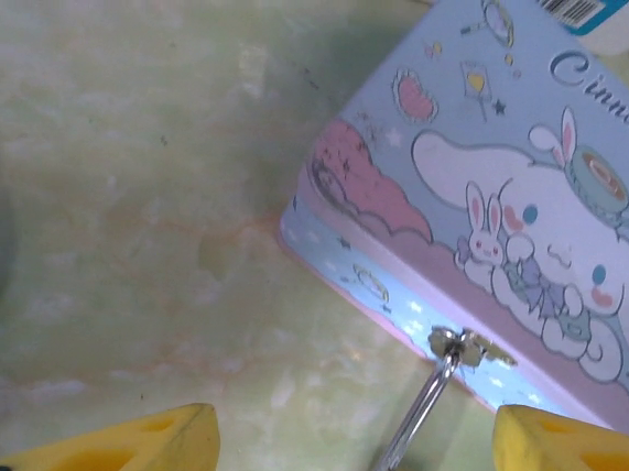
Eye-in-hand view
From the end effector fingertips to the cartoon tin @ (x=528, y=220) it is 9cm.
